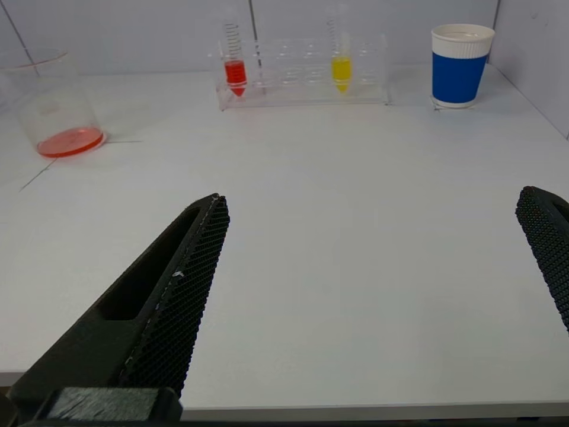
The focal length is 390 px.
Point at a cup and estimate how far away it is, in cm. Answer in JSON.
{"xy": [462, 40], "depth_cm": 45.6}
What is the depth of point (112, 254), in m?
0.316
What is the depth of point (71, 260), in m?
0.311
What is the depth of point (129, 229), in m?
0.340
